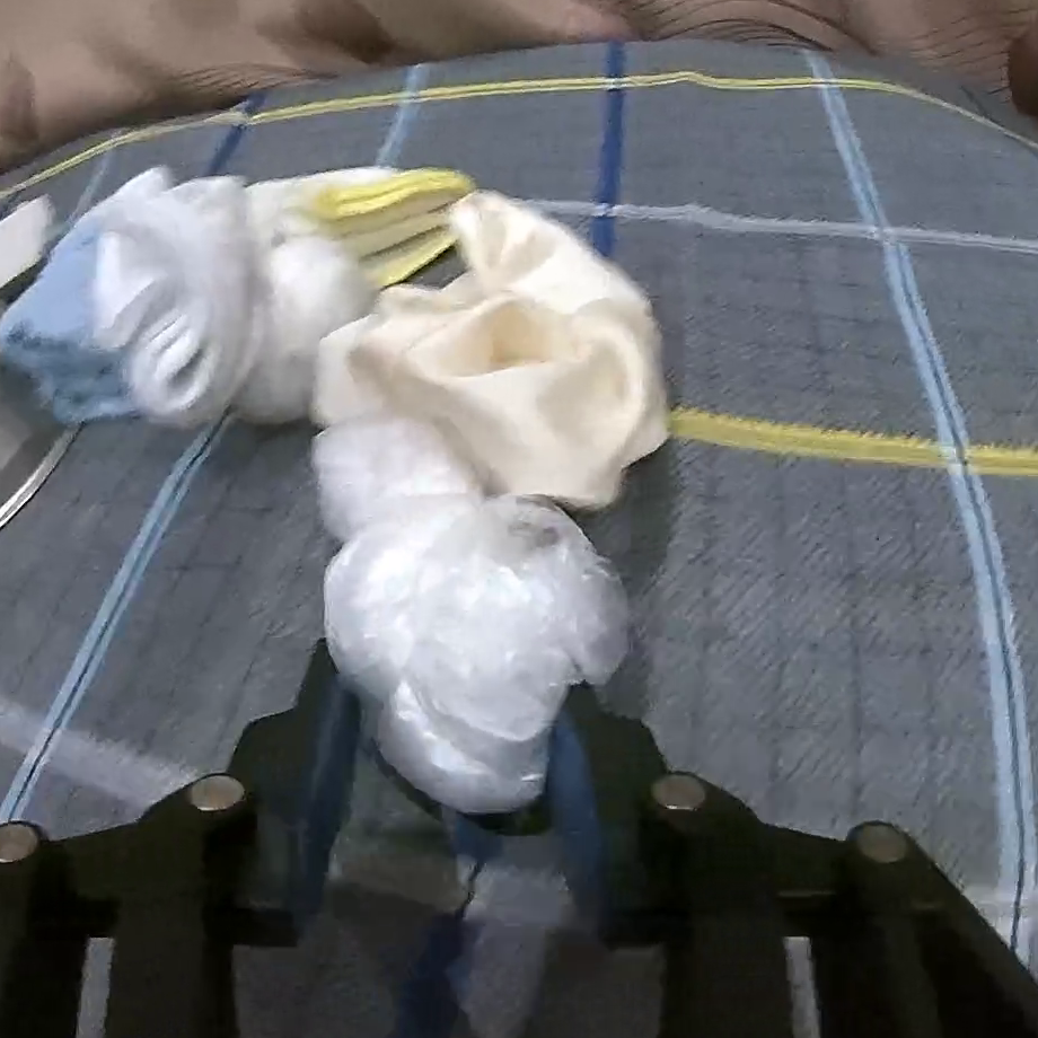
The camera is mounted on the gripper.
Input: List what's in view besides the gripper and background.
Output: crumpled clear plastic, cream cloth, rolled white and blue fabric, white and yellow folded fabric
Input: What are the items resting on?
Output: They're on a grey fabric surface.
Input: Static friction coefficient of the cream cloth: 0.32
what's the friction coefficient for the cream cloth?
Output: 0.32
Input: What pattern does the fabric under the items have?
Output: plaid, with blue, yellow and white lines
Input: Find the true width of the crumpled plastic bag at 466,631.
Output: 4.3cm
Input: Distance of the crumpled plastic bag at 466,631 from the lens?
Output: 10.2cm
